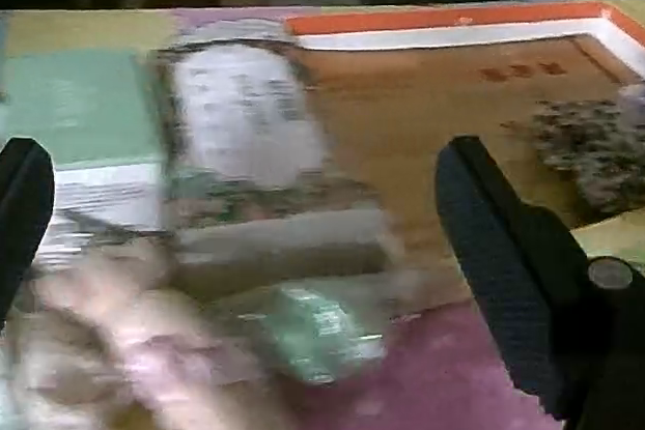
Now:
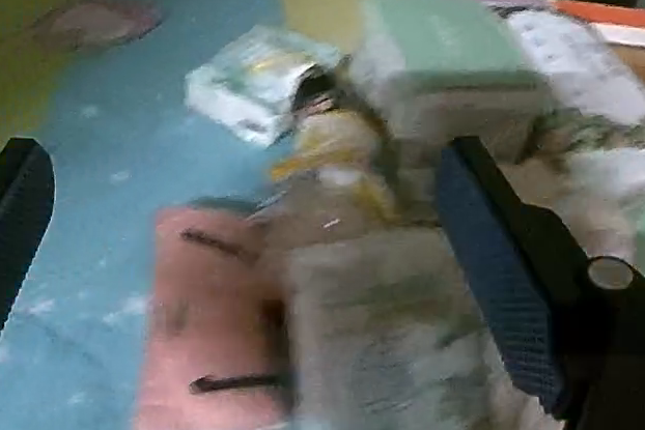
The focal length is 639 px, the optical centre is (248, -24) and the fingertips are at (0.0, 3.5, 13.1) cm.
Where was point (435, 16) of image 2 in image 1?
[65, 79]
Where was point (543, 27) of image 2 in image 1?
[219, 68]
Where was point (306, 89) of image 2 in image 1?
out of view
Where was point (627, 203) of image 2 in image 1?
[251, 288]
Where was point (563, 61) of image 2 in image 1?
[222, 111]
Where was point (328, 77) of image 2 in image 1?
out of view
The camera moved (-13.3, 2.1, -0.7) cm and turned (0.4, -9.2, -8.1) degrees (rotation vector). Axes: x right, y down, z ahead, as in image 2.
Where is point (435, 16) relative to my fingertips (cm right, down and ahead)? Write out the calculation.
In image 1: (65, 79)
Lens distortion: small
Corrected for the turn = (65, 79) rotated by (-0.4, 9.2, 8.1) degrees = (159, 61)
Disparity in x = 159 - 435 = -276 px
Pixels from centre = 159 - 248 = -89 px
Depth = (focal length * move right - pixels from centre * move ahead) / disparity = (639 * (-13.3) - (-89) * (-0.7)) / (-276) = (-8498.7 - 62.3) / (-276) = -8561 / (-276) = 31.0 cm
Right of the camera ≈ 9.3 cm
Down from the camera ≈ 2.0 cm
From the fingertips = (right, down, depth) - fingertips = (9.3, 2.0, 31.0) - (0.0, 3.5, 13.1) = (9.3, -1.5, 17.9) cm
Would the fingertips close on that exact spot? no
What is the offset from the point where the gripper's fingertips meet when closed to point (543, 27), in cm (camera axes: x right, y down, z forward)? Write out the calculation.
In image 1: (219, 68)
Lens distortion: too large to triangulate
Depth ≈ 32.2 cm
Right of the camera ≈ 16.2 cm
Down from the camera ≈ 2.8 cm
From the fingertips = (right, down, depth) - fingertips = (16.2, 2.8, 32.2) - (0.0, 3.5, 13.1) = (16.2, -0.7, 19.1) cm
Would the fingertips close on that exact spot? no
